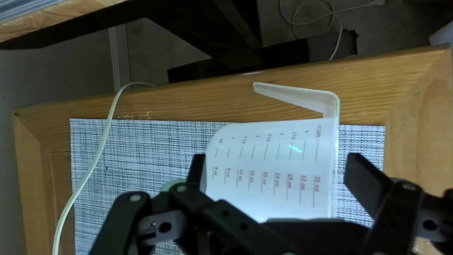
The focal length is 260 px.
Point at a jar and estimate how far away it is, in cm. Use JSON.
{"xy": [269, 166], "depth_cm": 21.6}
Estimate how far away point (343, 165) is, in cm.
30.7
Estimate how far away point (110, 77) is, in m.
1.06
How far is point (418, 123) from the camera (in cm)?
28.0
